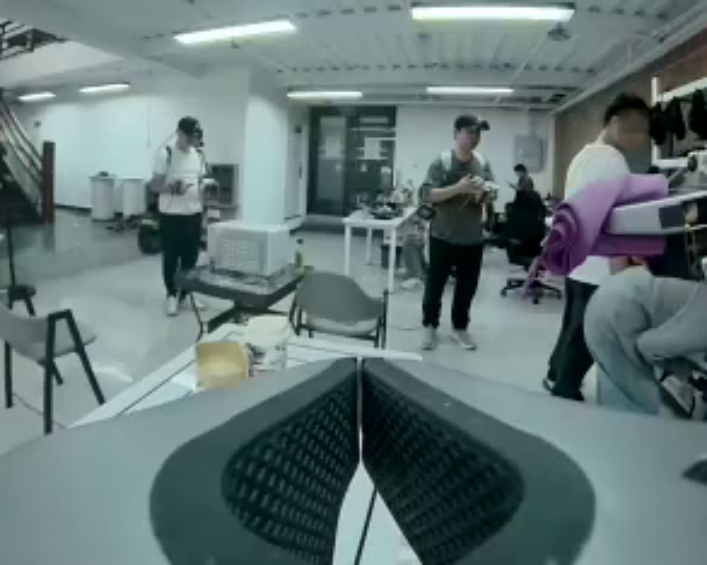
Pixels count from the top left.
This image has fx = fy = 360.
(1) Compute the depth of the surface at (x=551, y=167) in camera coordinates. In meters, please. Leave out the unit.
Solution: 5.35
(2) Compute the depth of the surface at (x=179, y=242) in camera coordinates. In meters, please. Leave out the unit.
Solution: 3.20
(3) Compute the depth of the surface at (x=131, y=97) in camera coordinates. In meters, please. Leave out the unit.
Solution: 5.06
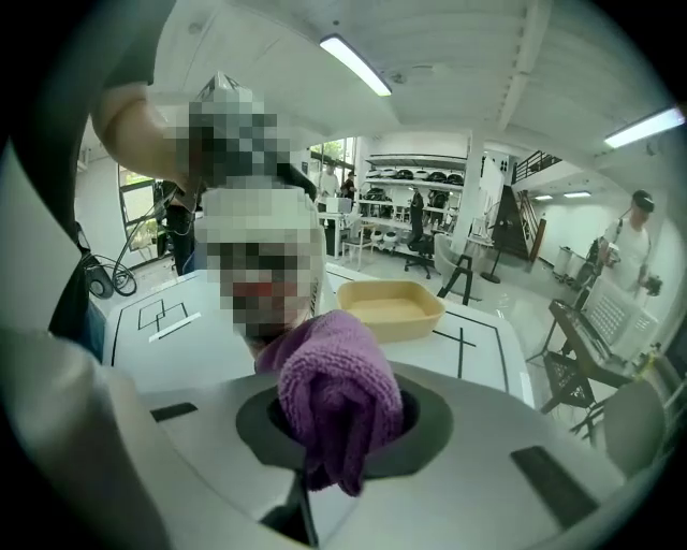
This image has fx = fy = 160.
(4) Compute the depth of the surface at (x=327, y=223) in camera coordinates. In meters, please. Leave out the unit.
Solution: 3.22
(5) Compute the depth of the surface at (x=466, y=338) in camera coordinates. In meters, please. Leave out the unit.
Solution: 0.24
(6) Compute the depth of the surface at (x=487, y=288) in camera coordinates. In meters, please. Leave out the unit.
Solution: 2.28
